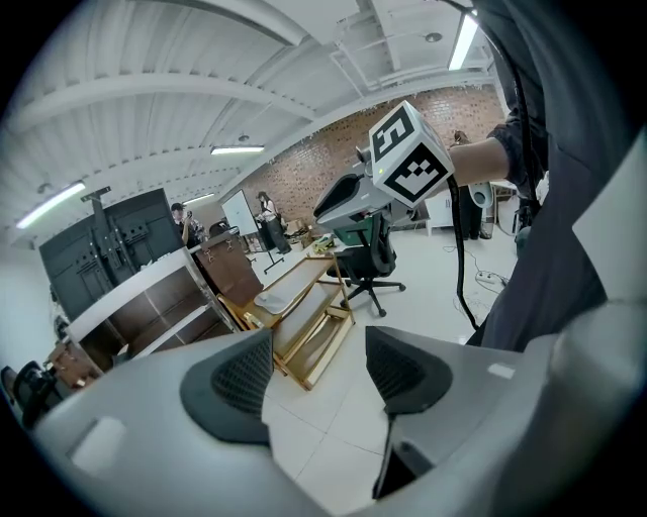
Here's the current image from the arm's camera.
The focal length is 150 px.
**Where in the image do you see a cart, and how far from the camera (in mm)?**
(315, 294), 1085 mm

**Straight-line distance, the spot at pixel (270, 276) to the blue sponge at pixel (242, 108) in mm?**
Blue sponge not found.

